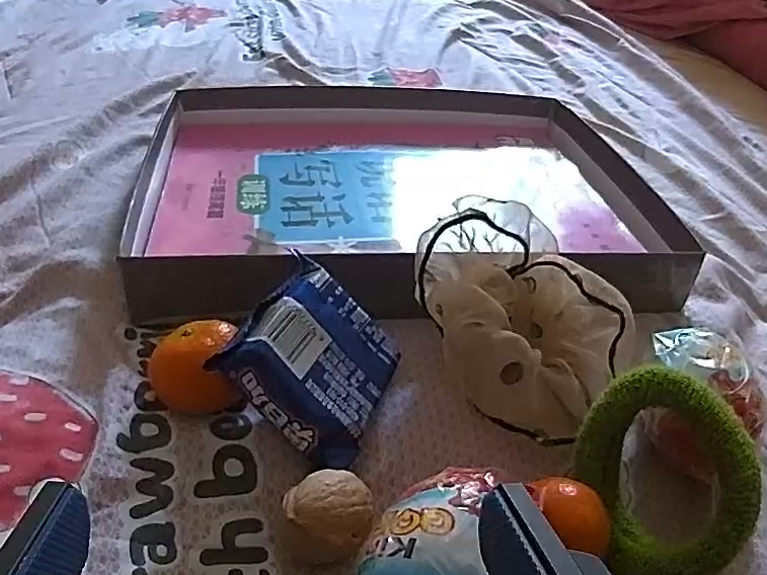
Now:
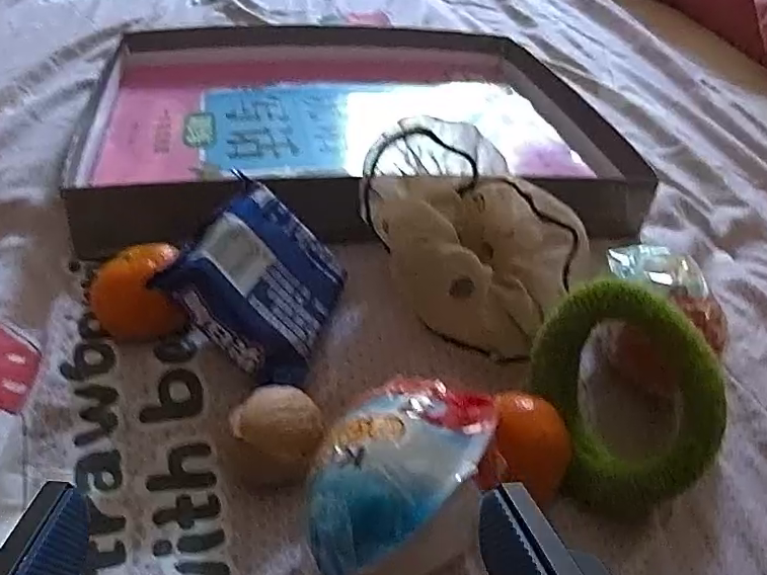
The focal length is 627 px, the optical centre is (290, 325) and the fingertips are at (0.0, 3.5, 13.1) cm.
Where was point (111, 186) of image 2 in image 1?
[168, 257]
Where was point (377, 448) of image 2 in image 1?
[428, 540]
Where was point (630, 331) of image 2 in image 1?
[672, 417]
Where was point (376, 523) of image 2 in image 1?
out of view
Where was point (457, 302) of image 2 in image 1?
[507, 386]
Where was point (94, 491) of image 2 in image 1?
[149, 563]
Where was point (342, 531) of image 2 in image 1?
out of view
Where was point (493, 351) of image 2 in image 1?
[540, 434]
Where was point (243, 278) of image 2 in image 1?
[300, 361]
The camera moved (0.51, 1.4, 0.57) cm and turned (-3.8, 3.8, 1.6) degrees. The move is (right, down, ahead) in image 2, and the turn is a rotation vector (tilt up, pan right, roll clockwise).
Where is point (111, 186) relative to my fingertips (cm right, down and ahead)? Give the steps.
Match in image 1: (168, 257)
Lens distortion: too large to triangulate
Estimated depth ≈ 25.4 cm
Right of the camera ≈ -7.6 cm
Down from the camera ≈ -5.9 cm
Offset = (right, down, depth) - fingertips = (-7.6, -5.9, 25.4) - (0.0, 3.5, 13.1) = (-7.6, -9.4, 12.3) cm
Between the fingers? no
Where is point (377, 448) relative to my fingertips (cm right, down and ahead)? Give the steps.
Match in image 1: (428, 540)
Lens distortion: too large to triangulate
Estimated depth ≈ 15.2 cm
Right of the camera = (x - centre x) · depth / focal length = (377 - 290) · 15.2 / 627 = 2.1 cm
Down from the camera = (y - centre y) · depth / focal length = (448 - 325) · 15.2 / 627 = 3.0 cm
Offset = (right, down, depth) - fingertips = (2.1, 3.0, 15.2) - (0.0, 3.5, 13.1) = (2.1, -0.5, 2.1) cm
Between the fingers? no
